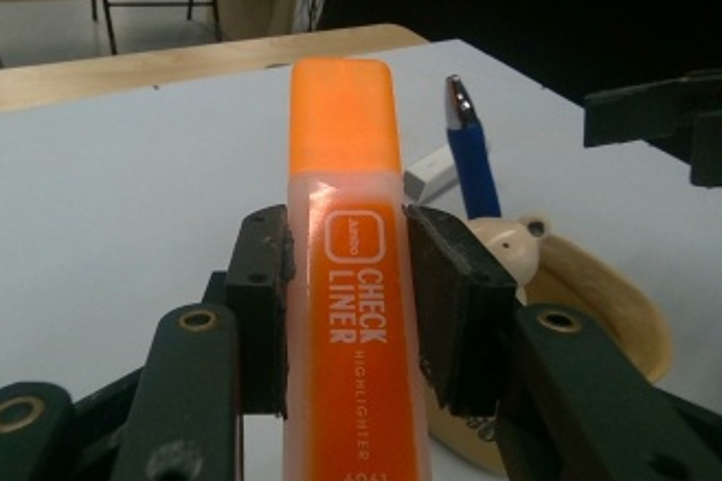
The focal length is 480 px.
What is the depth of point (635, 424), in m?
0.051
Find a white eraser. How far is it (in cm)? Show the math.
Pixel: (433, 172)
Edge pixels: (421, 161), (438, 191)
Size in pixels = √((438 - 421)² + (191 - 161)²) = 34 px
Physical size ≈ 2.5 cm
Depth = focal length · physical size / size in pixels = 480 · 2.5 / 34 = 35.3 cm
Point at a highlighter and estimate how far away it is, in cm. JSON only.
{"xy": [354, 460], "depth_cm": 7.4}
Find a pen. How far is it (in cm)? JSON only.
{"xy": [464, 128], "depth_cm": 15.5}
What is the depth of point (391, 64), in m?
0.498
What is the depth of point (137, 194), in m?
0.287
